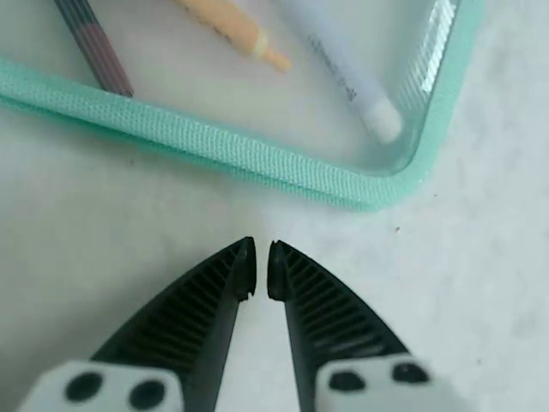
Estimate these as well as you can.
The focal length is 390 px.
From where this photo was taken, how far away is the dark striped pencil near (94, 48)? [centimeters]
14.6
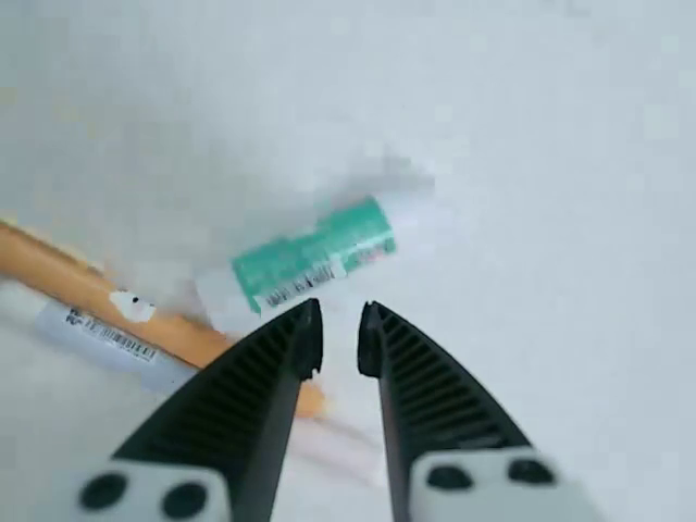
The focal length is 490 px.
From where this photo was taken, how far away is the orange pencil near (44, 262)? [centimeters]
15.2
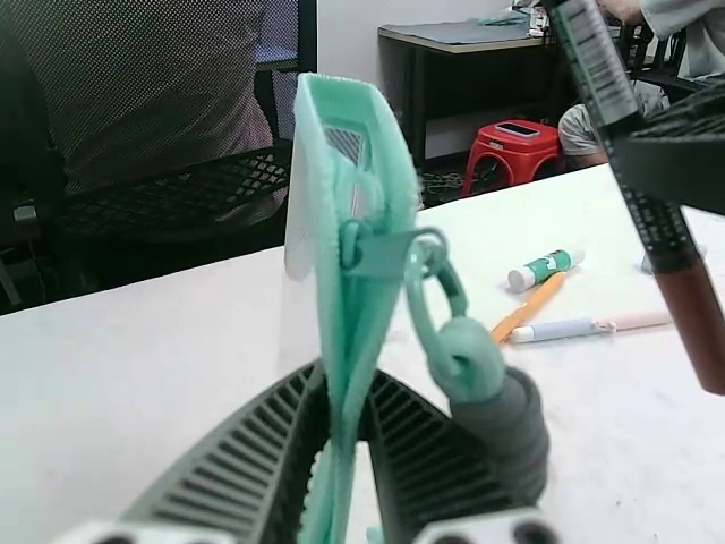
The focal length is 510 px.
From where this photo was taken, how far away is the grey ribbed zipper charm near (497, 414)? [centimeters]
9.0
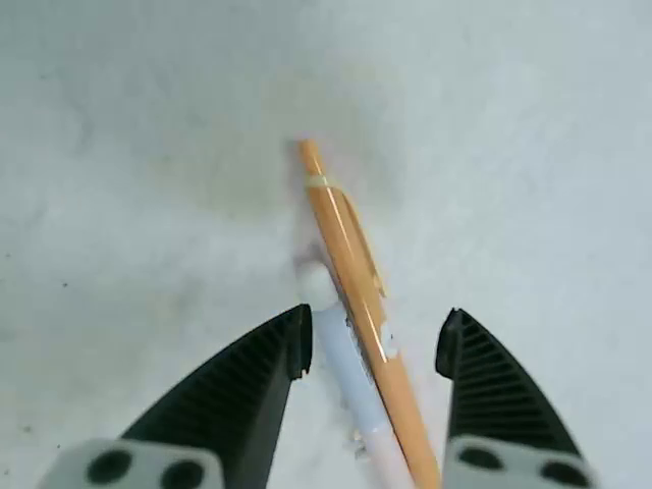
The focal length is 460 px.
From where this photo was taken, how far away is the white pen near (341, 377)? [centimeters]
16.7
